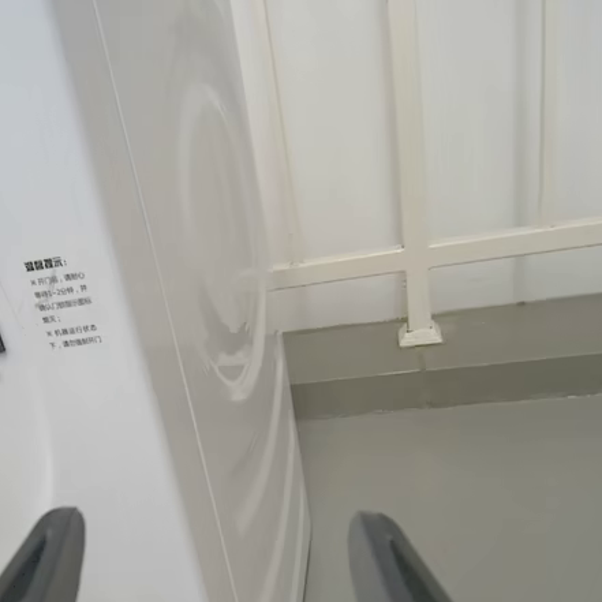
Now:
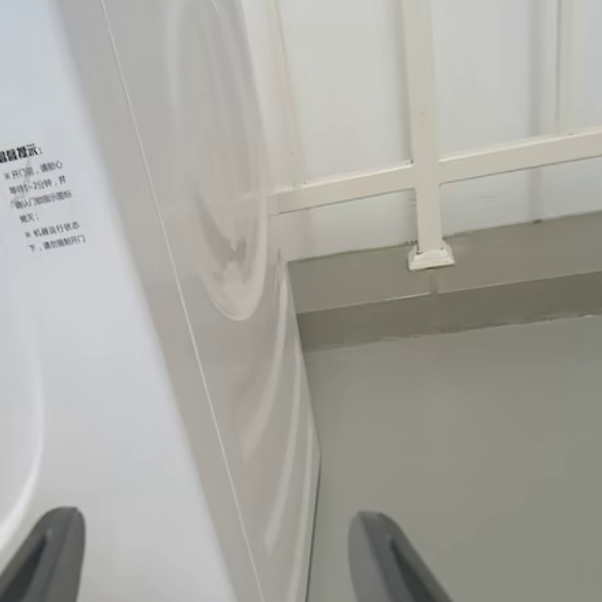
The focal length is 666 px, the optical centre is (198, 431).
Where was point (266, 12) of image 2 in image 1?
[268, 104]
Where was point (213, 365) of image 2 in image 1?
[212, 448]
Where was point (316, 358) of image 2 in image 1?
[309, 428]
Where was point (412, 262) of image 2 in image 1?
[402, 340]
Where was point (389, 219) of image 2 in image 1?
[381, 296]
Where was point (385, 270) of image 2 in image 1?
[377, 348]
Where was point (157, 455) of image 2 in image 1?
[157, 535]
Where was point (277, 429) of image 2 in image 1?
[270, 503]
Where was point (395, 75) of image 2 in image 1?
[387, 165]
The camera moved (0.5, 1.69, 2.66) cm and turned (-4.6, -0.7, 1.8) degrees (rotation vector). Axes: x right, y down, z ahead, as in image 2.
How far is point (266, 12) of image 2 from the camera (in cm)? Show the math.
Same point in image 1: (268, 104)
Lens distortion: too large to triangulate
Estimated depth ≈ 91.7 cm
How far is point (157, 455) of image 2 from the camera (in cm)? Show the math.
Same point in image 1: (157, 535)
Lens distortion: small
Without the rotation = (157, 535) rotated by (4.6, 0.7, -1.8) degrees = (168, 482)
Disparity in y = 482 - 455 = 27 px
Pixels from centre = 482 - 431 = 51 px
Depth = (focal length * move down - pixels from centre * move ahead) / disparity = (666 * 1.69 - 51 * 2.66) / 27 = (1125.54 - 135.66) / 27 = 989.88 / 27 = 36.7 cm
